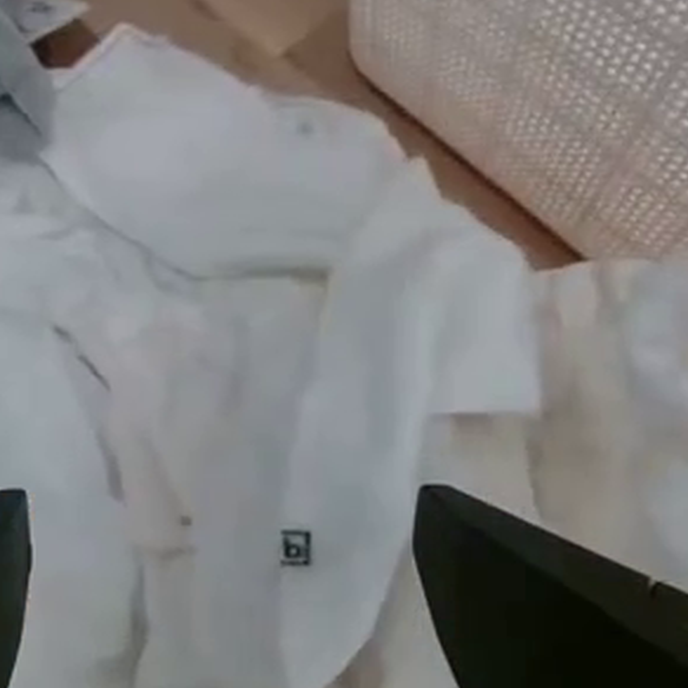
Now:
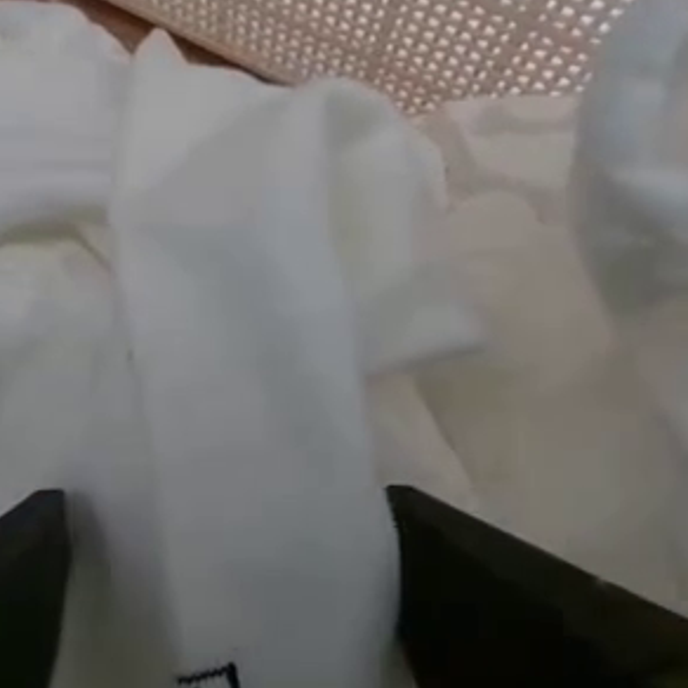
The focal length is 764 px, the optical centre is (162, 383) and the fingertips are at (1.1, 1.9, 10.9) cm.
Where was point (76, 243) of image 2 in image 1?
[321, 288]
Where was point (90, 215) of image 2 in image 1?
[330, 273]
